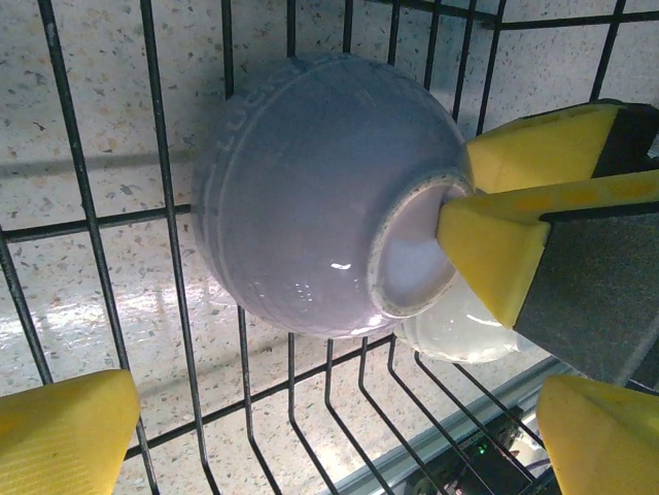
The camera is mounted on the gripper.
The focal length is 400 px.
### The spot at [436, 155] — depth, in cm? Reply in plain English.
The depth of the spot at [436, 155] is 12.6cm.

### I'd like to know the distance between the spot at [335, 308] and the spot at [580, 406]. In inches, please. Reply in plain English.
The distance from the spot at [335, 308] to the spot at [580, 406] is 2.7in.

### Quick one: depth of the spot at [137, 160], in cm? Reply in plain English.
From the viewpoint of this photo, the spot at [137, 160] is 15.6cm away.

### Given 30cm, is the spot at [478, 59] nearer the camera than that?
yes

